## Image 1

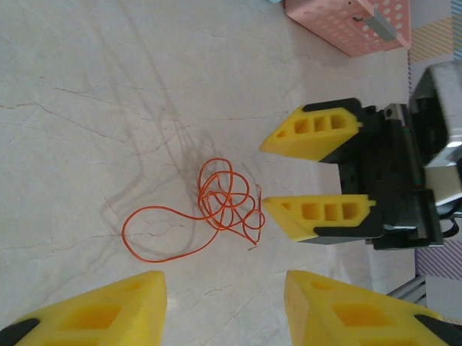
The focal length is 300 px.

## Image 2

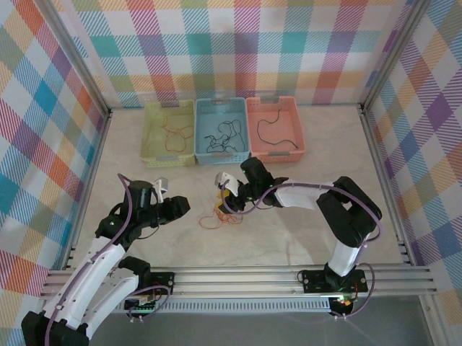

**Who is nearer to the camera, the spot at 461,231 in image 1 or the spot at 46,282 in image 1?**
spot at 46,282 in image 1

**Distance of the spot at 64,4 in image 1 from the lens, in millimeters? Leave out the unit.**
191

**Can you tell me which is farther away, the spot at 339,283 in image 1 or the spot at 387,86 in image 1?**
spot at 387,86 in image 1

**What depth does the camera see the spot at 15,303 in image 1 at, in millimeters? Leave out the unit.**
165

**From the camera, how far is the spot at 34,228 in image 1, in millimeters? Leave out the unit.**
174

